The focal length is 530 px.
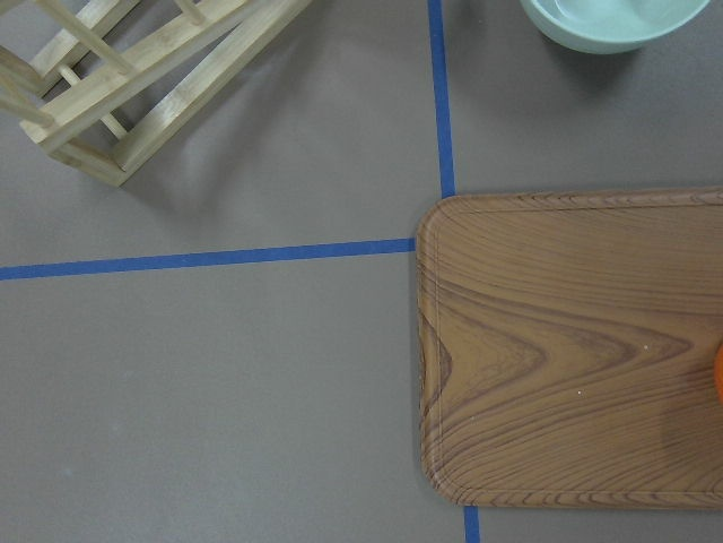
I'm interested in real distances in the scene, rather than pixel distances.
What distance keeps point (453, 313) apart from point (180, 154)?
240 mm

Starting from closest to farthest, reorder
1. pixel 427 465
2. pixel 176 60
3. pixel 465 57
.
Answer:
pixel 176 60 < pixel 427 465 < pixel 465 57

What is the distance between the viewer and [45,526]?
0.393m

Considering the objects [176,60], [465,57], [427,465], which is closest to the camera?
[176,60]

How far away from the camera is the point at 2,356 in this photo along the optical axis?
1.335ft

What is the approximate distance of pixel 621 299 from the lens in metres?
0.357

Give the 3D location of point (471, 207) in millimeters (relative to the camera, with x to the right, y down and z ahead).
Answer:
(77, -47, 371)

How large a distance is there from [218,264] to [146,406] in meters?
0.119

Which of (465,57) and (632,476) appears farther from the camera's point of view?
(465,57)

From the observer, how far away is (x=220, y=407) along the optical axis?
0.387 metres

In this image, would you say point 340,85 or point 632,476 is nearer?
point 632,476

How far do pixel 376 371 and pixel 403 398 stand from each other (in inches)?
1.07

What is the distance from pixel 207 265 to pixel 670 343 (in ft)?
1.086

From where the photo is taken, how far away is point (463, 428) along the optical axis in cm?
36.1

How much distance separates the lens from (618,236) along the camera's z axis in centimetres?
35.9

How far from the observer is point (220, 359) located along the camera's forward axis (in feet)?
1.279

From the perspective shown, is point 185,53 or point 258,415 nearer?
point 185,53

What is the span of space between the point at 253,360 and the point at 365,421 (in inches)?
3.66

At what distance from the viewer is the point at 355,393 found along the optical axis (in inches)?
14.93

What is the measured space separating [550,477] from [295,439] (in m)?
0.178

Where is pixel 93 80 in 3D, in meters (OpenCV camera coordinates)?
(-0.166, -0.120, 0.324)

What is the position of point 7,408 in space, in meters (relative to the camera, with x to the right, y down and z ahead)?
(-0.274, 0.104, 0.403)

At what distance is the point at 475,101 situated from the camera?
0.386m
